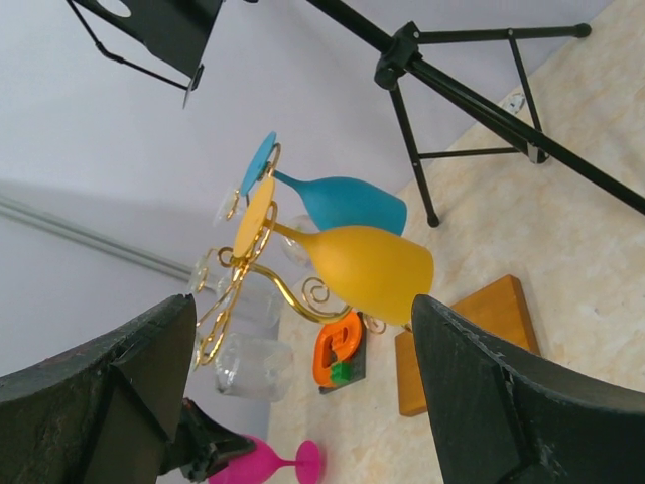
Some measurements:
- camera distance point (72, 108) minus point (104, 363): 66 cm
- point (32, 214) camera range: 93 cm
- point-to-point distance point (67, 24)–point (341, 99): 43 cm
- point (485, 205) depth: 65 cm
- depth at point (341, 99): 73 cm
